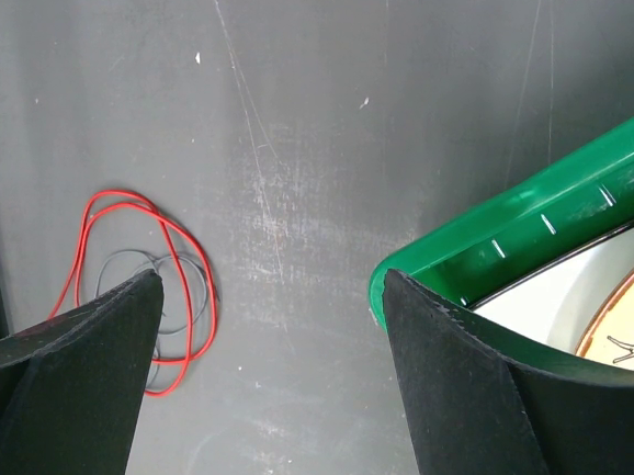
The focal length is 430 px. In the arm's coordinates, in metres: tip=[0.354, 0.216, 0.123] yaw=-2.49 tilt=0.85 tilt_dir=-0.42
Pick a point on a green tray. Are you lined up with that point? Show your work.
Green tray: pixel (502, 227)
Going straight down, the gripper lands at: (365, 230)
Offset right in the picture ≈ 0.069 m
Offset up in the picture ≈ 0.016 m
Picture right, in the arm's axes = (cos(yaw), sin(yaw)) = (cos(-2.49), sin(-2.49)) = (-0.795, -0.606)
Picture up, in the arm's axes = (-sin(yaw), cos(yaw)) = (0.606, -0.795)
Move = offset right * picture right + offset up * picture up = 0.069 * (-0.795, -0.606) + 0.016 * (0.606, -0.795) = (-0.045, -0.055) m
Target = tip + move = (0.354, 0.216) + (-0.045, -0.055) = (0.309, 0.161) m
Distance to move = sqrt((-0.045)^2 + (-0.055)^2) = 0.071 m
Lined up (within 0.02 m)? 0.071 >= 0.02, so no
